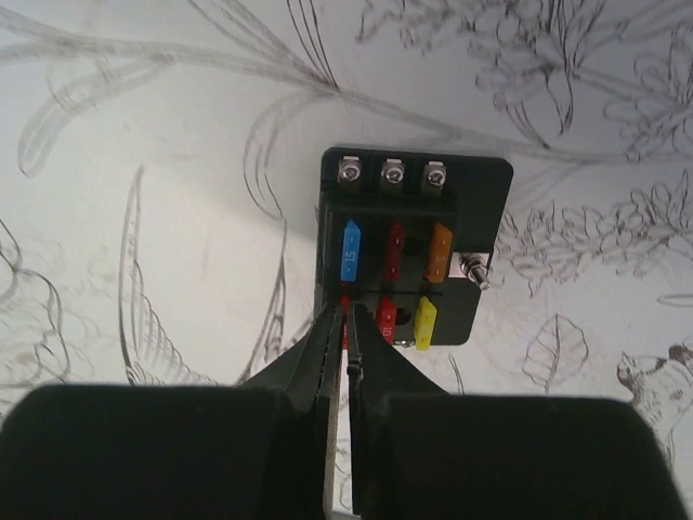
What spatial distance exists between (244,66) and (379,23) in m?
0.045

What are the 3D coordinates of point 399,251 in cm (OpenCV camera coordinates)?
(1.7, -0.4, 15.0)

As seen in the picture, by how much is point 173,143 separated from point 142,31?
3.4cm

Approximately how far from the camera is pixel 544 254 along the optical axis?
18.0cm

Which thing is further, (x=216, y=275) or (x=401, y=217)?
(x=216, y=275)

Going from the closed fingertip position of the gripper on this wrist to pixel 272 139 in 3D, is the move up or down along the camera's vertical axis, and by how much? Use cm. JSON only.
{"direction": "up", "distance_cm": 6.1}

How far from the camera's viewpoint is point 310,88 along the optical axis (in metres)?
0.140

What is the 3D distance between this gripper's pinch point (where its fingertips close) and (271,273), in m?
0.038

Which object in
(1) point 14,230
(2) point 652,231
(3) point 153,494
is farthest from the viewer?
(2) point 652,231

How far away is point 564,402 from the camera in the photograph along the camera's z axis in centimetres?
3.4

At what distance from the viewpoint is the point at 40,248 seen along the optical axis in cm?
16.0

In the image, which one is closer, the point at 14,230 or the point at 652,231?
the point at 14,230

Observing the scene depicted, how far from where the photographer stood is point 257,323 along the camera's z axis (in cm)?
18.5

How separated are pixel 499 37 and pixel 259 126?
0.278 ft

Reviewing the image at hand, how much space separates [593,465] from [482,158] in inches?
5.44

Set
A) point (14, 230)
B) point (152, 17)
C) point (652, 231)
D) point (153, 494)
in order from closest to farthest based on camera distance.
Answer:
point (153, 494)
point (152, 17)
point (14, 230)
point (652, 231)

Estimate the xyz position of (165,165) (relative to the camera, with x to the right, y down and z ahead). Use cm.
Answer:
(-6.5, -3.4, 14.9)

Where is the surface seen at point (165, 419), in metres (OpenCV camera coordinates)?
(-0.014, 0.012, 0.033)

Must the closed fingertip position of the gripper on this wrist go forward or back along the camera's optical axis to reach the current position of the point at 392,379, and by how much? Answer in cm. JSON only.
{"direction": "back", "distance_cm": 6.7}

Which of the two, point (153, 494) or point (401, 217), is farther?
point (401, 217)

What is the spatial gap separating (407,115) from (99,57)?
100mm

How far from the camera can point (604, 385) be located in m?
0.223

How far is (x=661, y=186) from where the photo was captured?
0.169 m

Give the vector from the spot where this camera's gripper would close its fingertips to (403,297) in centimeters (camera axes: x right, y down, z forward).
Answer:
(2.6, -0.5, 1.5)

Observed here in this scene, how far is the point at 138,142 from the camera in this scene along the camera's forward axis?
14.4cm

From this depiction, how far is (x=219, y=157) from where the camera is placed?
0.149m

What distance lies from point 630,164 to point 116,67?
18.6 cm
